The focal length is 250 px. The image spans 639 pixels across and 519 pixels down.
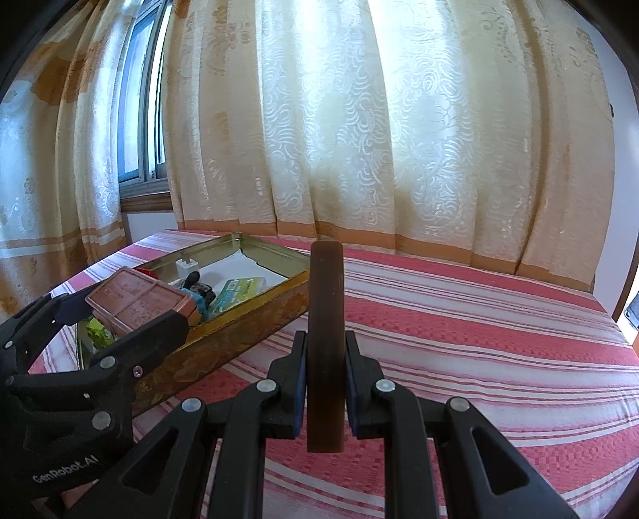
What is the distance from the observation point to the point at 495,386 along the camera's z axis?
17.2 cm

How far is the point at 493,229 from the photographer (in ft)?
1.199

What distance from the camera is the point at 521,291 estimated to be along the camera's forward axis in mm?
323

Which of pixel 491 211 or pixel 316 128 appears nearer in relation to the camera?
pixel 491 211

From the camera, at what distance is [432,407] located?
69 mm

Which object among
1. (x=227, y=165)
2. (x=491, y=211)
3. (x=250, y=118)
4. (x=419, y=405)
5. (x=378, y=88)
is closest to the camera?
(x=419, y=405)

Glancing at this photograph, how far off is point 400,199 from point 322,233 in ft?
0.570

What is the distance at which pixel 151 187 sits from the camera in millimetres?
711

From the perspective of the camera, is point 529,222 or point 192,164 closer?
point 529,222

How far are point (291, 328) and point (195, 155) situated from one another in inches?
18.74

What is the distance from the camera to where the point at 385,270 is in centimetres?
38.9

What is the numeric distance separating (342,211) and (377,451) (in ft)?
1.311

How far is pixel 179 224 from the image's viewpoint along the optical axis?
60.8cm

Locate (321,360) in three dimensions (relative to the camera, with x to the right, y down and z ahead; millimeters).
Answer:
(-1, 35, 98)

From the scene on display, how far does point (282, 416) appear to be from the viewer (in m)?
0.068

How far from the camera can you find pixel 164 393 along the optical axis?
15.8cm

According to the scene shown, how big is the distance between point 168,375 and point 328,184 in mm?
411

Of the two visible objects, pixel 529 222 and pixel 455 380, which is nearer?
pixel 455 380

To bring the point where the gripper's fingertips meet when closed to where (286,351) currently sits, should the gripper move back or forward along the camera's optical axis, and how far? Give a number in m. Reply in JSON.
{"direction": "forward", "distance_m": 0.099}

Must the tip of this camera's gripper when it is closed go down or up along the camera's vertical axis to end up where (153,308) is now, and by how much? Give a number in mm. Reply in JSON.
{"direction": "up", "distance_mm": 19}

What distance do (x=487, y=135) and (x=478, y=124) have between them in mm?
25

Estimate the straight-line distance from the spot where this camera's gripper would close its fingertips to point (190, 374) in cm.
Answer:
13.4

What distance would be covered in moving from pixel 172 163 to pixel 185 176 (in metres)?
0.072

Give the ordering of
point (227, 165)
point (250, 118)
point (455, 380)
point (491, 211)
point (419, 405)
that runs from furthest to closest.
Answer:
point (227, 165), point (250, 118), point (491, 211), point (455, 380), point (419, 405)

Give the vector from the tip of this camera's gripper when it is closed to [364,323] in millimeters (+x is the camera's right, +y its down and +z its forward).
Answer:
(45, 18, 140)

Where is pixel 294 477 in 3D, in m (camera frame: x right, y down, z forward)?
(-0.018, 0.130, 0.118)

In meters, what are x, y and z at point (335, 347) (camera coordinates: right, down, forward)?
(0.005, 0.030, 0.099)
